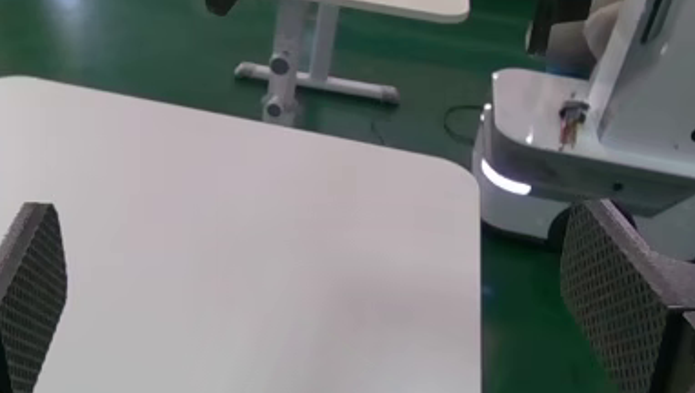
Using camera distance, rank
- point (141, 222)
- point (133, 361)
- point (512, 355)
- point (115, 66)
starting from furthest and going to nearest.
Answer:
point (115, 66)
point (512, 355)
point (141, 222)
point (133, 361)

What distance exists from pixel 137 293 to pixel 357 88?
2126 mm

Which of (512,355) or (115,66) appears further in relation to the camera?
(115,66)

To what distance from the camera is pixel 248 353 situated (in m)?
0.620

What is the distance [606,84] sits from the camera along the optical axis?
2.019 meters

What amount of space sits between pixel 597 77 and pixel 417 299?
62.21 inches

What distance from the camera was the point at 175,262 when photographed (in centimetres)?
69.4

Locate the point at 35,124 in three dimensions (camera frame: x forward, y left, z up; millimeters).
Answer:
(847, 348, 80)

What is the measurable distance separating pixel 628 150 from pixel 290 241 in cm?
148.0

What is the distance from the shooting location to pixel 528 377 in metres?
1.885

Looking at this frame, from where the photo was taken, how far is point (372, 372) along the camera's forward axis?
24.70 inches

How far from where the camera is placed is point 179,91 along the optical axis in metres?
2.592

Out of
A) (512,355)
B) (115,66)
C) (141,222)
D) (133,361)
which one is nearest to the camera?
(133,361)

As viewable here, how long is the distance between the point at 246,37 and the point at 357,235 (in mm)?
2359

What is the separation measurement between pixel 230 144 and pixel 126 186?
13.5cm

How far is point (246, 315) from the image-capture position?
65.4 cm

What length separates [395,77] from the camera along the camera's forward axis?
2.945 metres

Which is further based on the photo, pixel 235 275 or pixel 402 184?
pixel 402 184

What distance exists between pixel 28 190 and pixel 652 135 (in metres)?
1.639

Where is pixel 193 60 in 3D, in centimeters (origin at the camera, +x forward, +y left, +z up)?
(279.8, 55.7, 48.8)

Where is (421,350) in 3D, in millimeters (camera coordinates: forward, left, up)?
(656, -57, -124)

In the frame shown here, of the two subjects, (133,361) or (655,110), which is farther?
(655,110)

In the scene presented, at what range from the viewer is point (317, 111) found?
264.5 cm
